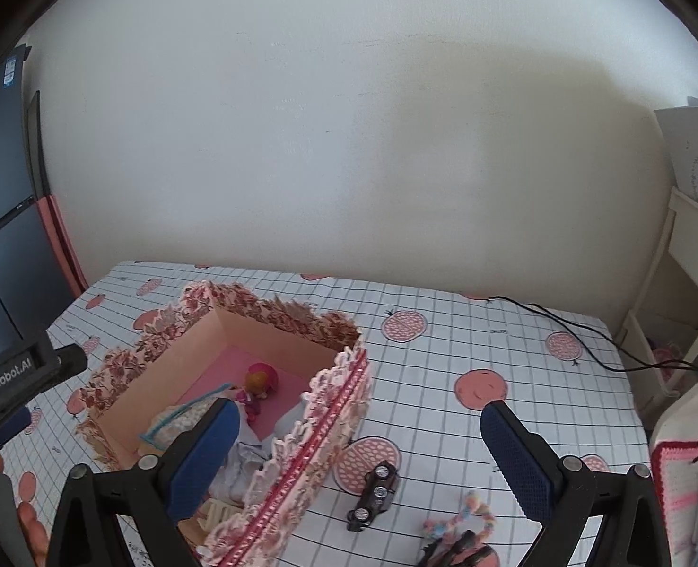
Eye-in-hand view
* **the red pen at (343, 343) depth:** not visible
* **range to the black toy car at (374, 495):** 195 mm
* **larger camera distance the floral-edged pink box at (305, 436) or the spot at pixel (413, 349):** the spot at pixel (413, 349)
